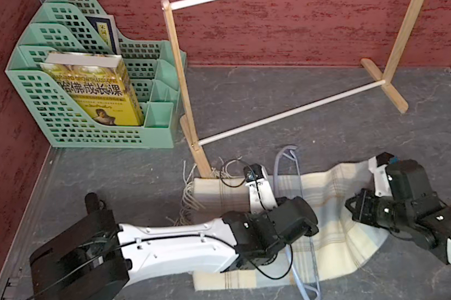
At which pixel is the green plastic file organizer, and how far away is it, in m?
(86, 85), 0.901 m
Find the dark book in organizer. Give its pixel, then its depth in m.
(106, 24), 1.103 m
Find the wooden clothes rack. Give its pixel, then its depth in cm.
(385, 76), 116.2 cm
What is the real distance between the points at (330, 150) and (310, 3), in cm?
40.8
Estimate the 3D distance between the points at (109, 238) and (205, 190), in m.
0.460
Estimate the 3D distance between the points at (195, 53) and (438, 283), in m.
0.879
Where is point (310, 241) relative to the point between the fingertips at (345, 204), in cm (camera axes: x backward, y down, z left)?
-1.3, 8.4, 7.4
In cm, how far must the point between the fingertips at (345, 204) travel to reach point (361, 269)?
13.6
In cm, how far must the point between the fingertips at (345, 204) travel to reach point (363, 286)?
16.9
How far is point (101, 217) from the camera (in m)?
0.470
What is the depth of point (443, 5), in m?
1.098
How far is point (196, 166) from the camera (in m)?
0.998
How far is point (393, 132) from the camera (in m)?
1.089
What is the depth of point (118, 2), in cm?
109.1
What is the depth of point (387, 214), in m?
0.727
